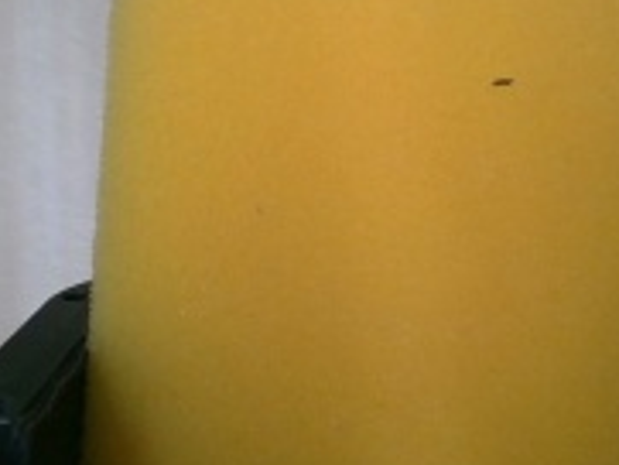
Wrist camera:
> Report the depth value at the sponge at <425, 264>. Use cm.
6.4 centimeters
> What's the range from the camera to point <559, 401> in cm?
6.3 centimeters
> From where the camera is, is point <35, 282> the more distant one compared to point <360, 179>?
Yes
> Can you measure point <217, 169> to point <268, 234> in cm?
0.7 centimeters
> distance from camera to point <357, 439> in cm?
6.3 centimeters
> How distant is the sponge at <425, 264> from point <360, 179> in cm?
0.9 centimeters
> From point <559, 401>, how far is point <357, 439> in cm?
1.8 centimeters
> Checking: how far is point <268, 234> from my camera right now in cm?
6.5 centimeters
